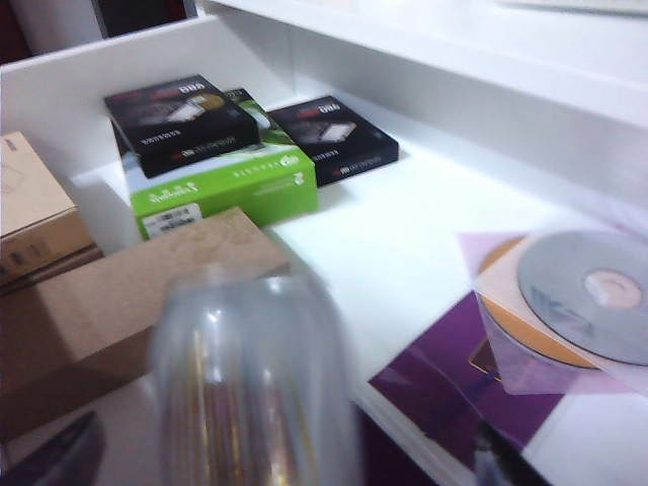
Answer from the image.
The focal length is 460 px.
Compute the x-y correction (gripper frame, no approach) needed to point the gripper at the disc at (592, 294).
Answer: 6.8 inches right, 3.9 inches down
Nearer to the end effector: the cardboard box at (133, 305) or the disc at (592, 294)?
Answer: cardboard box
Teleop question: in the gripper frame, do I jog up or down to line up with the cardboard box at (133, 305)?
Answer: down
